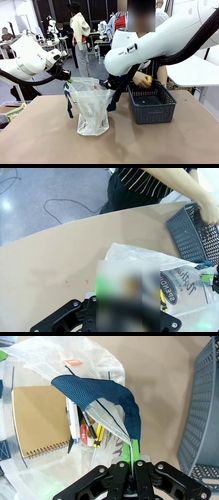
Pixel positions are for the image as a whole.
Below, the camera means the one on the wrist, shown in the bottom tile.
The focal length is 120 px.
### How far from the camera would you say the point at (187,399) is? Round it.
8 in

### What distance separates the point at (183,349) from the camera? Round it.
7 in

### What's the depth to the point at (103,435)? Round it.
9 in

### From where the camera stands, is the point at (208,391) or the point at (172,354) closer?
The point at (208,391)

